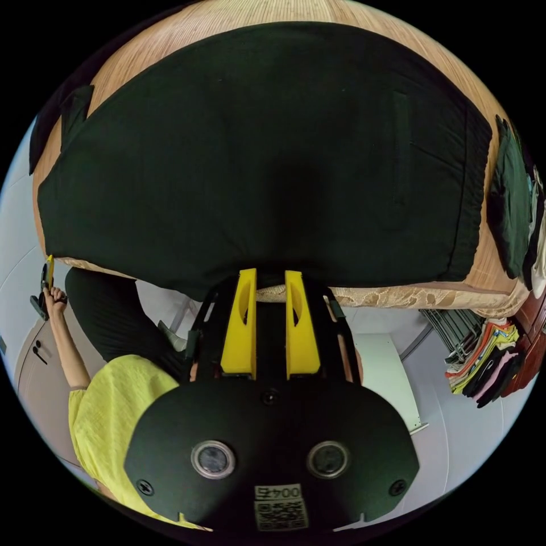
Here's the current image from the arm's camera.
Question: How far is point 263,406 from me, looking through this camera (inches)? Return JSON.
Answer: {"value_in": 1.7}

